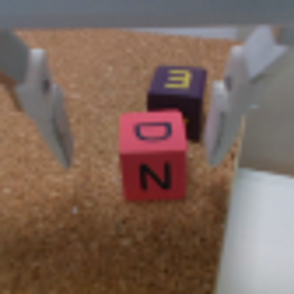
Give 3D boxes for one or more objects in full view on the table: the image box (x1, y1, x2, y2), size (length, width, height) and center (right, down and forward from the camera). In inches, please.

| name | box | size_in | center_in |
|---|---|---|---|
| red letter block | [119, 112, 189, 200] | [2.2, 1.4, 1.5] | [0.2, 0.0, 8.2] |

